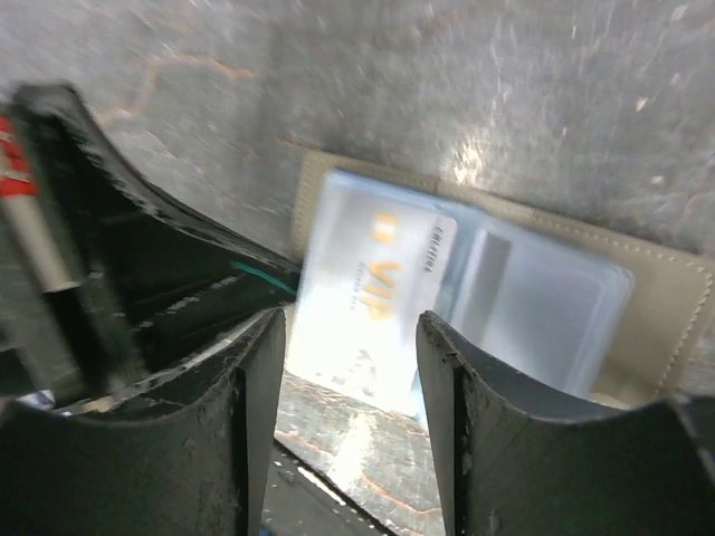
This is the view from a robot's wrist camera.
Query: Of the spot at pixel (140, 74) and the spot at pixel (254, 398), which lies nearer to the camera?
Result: The spot at pixel (254, 398).
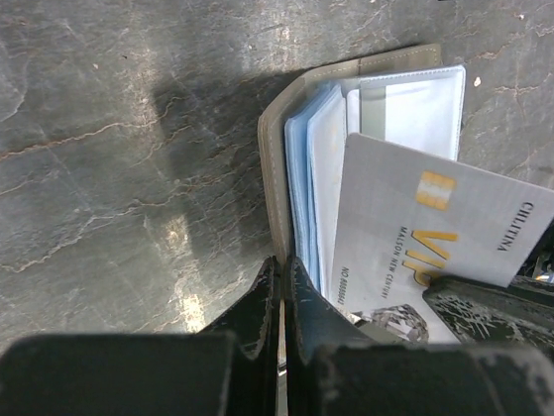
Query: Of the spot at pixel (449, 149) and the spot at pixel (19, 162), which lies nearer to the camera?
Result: The spot at pixel (19, 162).
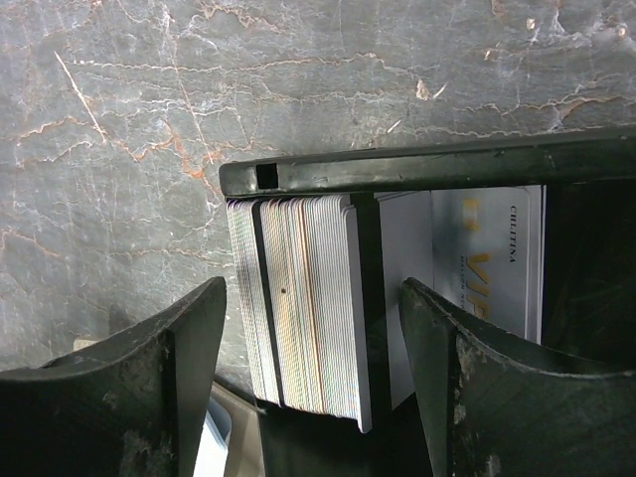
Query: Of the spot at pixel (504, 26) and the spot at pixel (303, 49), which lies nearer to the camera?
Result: The spot at pixel (504, 26).
